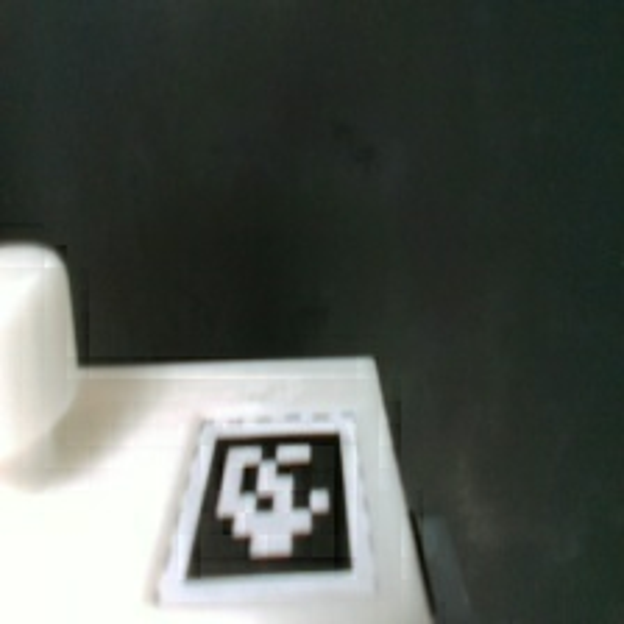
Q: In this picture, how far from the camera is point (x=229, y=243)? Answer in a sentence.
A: Looking through the camera, point (x=229, y=243) is about 13.3 cm away.
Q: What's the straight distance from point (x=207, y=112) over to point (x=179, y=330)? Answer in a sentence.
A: Point (x=179, y=330) lies at a distance from point (x=207, y=112) of about 3.9 cm.
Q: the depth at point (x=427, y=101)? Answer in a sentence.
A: Point (x=427, y=101) lies at roughly 12.7 cm from the camera.
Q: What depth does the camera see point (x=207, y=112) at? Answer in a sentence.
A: From the lens, point (x=207, y=112) is about 12.6 cm away.
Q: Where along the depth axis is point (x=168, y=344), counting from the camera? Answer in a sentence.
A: Measured from the camera, point (x=168, y=344) is 13.8 cm away.
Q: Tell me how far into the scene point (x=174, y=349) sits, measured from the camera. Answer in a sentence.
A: Looking through the camera, point (x=174, y=349) is about 13.8 cm away.
